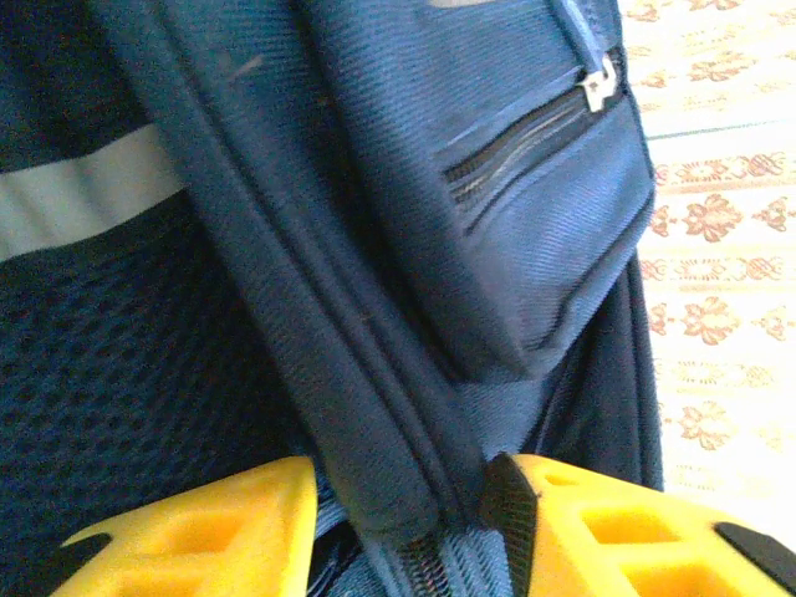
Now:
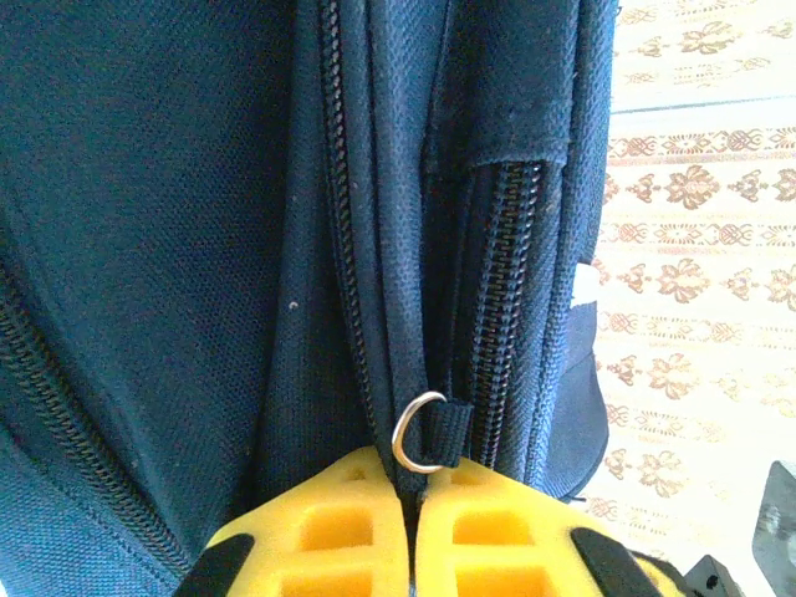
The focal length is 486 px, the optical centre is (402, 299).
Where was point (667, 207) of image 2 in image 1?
[686, 240]
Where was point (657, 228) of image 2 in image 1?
[677, 264]
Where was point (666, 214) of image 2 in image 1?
[685, 248]
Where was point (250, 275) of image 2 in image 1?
out of view
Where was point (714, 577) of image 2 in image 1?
out of view
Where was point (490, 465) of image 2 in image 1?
moved
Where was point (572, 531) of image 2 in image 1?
on the gripper
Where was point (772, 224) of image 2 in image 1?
out of view
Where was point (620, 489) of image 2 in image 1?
hidden
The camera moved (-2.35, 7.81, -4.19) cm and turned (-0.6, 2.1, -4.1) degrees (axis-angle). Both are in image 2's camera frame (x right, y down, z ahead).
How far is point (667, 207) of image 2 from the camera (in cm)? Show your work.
Same point in image 1: (686, 240)
Lens distortion: small
Without the rotation = (686, 240) rotated by (0.6, -2.1, 4.1) degrees = (666, 256)
Shift in y = 256 − 207 = 49 px
Pixels from centre = 256 − 299 = -43 px
Depth = (focal length × move down − pixels from centre × move ahead) ÷ shift = (486 × 7.81 − (-43) × (-4.19)) ÷ 49 = (3795.66 − 180.17) ÷ 49 = 3615.49 ÷ 49 = 73.8 cm
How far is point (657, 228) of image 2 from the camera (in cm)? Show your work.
Same point in image 1: (677, 264)
Lens distortion: small
Without the rotation = (677, 264) rotated by (0.6, -2.1, 4.1) degrees = (656, 278)
Shift in y = 278 − 228 = 50 px
Pixels from centre = 278 − 299 = -21 px
Depth = (focal length × move down − pixels from centre × move ahead) ÷ shift = (486 × 7.81 − (-21) × (-4.19)) ÷ 50 = (3795.66 − 87.99) ÷ 50 = 3707.67 ÷ 50 = 74.2 cm
